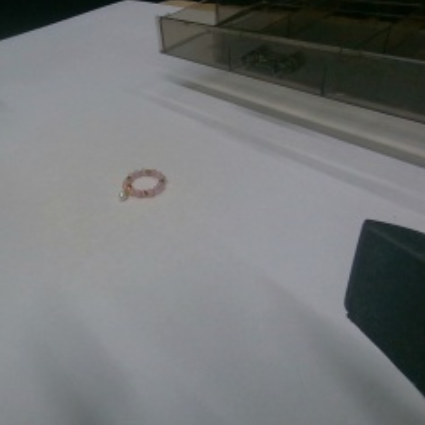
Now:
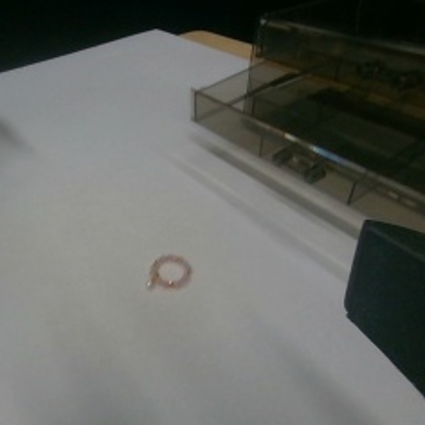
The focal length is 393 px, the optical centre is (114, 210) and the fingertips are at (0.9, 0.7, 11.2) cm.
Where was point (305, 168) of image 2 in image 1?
[274, 63]
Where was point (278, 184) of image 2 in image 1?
[253, 103]
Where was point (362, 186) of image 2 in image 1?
[336, 68]
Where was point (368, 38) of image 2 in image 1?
out of view
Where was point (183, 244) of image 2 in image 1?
[156, 160]
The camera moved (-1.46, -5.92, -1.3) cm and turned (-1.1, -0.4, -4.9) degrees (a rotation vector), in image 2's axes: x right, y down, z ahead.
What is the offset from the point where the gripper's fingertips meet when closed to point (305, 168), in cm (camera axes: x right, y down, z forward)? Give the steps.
Same point in image 1: (274, 63)
Lens distortion: small
Corrected for the turn = (274, 63) rotated by (1.1, 0.4, 4.9) degrees = (291, 68)
Shift in y = 68 - 168 = -100 px
Pixels from centre = 68 - 210 = -142 px
Depth = (focal length * move down - pixels from centre * move ahead) / shift = (393 * (-5.92) - (-142) * (-1.3)) / (-100) = (-2326.56 - 184.6) / (-100) = -2511.16 / (-100) = 25.1 cm
Right of the camera = (x - centre x) * depth / focal length = (305 - 114) * 25.1 / 393 = 12.2 cm
Down from the camera = (y - centre y) * depth / focal length = (168 - 210) * 25.1 / 393 = -2.7 cm
From the fingertips = (right, down, depth) - fingertips = (12.2, -2.7, 25.1) - (0.9, 0.7, 11.2) = (11.3, -3.4, 13.9) cm
Between the fingers? no
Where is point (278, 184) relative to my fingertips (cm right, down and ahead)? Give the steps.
Same point in image 1: (253, 103)
Lens distortion: small
Corrected for the turn = (253, 103) rotated by (1.1, 0.4, 4.9) degrees = (266, 107)
Shift in y = 107 - 184 = -77 px
Pixels from centre = 107 - 210 = -103 px
Depth = (focal length * move down - pixels from centre * move ahead) / shift = (393 * (-5.92) - (-103) * (-1.3)) / (-77) = (-2326.56 - 133.9) / (-77) = -2460.46 / (-77) = 32.0 cm
Right of the camera = (x - centre x) * depth / focal length = (278 - 114) * 32.0 / 393 = 13.4 cm
Down from the camera = (y - centre y) * depth / focal length = (184 - 210) * 32.0 / 393 = -2.1 cm
From the fingertips = (right, down, depth) - fingertips = (13.4, -2.1, 32.0) - (0.9, 0.7, 11.2) = (12.5, -2.8, 20.8) cm
Between the fingers? no
